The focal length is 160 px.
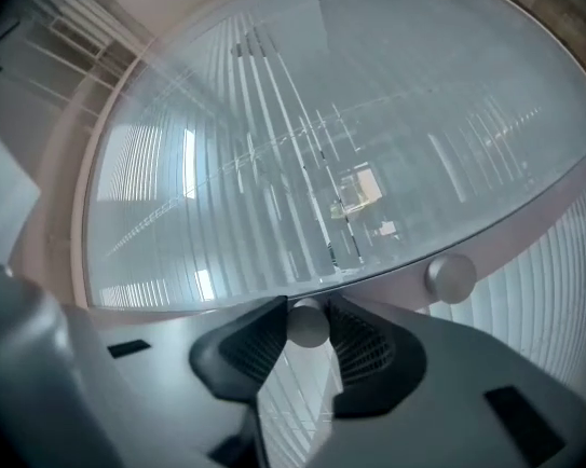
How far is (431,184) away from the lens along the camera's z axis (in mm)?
104

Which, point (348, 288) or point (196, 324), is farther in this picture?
point (348, 288)

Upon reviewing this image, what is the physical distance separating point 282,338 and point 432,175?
6.84 inches

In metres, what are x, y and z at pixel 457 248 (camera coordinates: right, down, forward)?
(0.120, 0.014, 0.087)

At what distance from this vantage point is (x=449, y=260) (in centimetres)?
8.2

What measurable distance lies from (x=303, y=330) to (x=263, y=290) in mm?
53

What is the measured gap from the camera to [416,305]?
105 millimetres

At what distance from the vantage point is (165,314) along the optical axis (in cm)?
17.9

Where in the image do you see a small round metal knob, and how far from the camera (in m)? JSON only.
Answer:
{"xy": [309, 325], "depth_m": 0.110}

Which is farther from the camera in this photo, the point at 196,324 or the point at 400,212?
the point at 400,212

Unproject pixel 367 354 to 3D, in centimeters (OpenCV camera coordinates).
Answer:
(3.6, 6.1, 6.8)

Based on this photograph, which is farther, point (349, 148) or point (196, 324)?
point (349, 148)

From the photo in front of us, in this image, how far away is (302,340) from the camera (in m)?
0.111

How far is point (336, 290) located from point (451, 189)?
0.422 feet

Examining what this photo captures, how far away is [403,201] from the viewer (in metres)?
0.111

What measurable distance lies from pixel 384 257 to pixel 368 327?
0.198 feet

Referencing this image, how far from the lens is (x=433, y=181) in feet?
0.338

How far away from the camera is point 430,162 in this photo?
10.4cm
